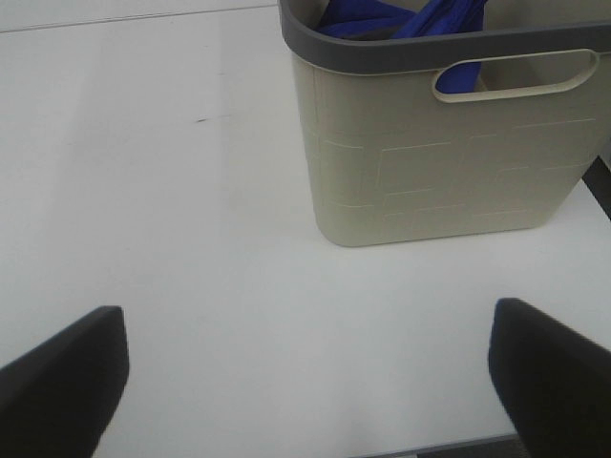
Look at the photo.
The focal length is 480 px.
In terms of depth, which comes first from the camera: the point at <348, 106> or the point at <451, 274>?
The point at <348, 106>.
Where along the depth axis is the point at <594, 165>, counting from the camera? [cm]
47.6 cm.
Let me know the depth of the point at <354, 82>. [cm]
26.8 cm.
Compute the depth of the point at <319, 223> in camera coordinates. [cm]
42.8 cm.
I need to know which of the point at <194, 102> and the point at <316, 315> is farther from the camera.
The point at <194, 102>.
